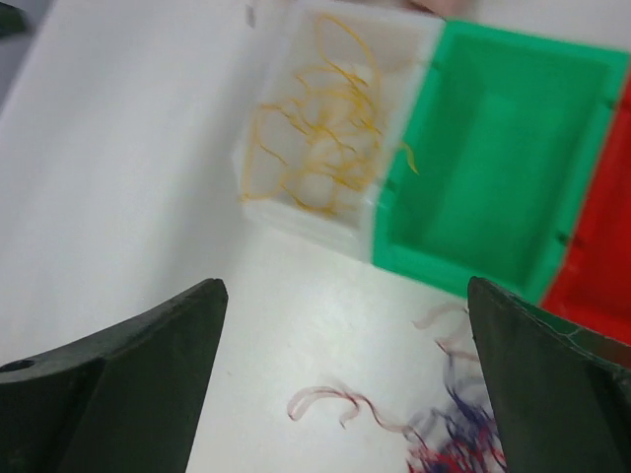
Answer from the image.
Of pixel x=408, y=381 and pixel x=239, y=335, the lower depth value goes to pixel x=408, y=381.
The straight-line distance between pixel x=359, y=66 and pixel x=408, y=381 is 28 centimetres.
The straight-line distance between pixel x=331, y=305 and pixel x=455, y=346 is 11 centimetres.
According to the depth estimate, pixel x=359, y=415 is 35 centimetres from the camera.
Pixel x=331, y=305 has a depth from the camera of 37 centimetres.
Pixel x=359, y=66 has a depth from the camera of 39 centimetres.
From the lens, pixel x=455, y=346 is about 33 centimetres away.
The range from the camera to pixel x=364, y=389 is 35 centimetres.
